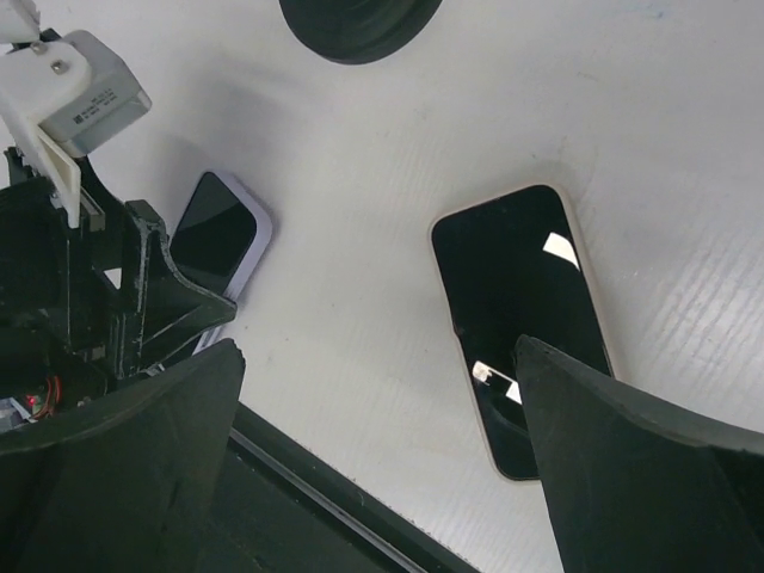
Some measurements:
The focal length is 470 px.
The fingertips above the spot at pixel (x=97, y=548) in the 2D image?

Yes.

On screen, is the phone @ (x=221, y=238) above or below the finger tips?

In the picture, the phone @ (x=221, y=238) is above the finger tips.

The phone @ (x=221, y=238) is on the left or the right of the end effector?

The phone @ (x=221, y=238)? left.

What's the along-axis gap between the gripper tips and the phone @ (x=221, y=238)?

0.153 m ahead.

